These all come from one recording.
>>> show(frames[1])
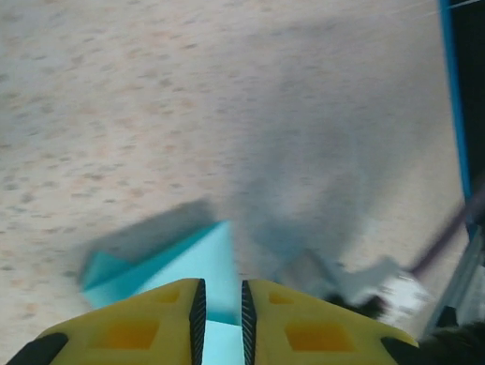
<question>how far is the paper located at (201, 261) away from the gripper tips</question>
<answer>about 9.8 cm</answer>
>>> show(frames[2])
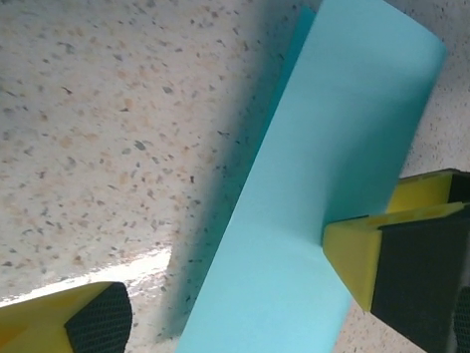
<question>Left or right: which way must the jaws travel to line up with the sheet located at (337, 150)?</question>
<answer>right</answer>
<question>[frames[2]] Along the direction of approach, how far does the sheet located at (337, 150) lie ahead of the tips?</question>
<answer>about 9.7 cm</answer>
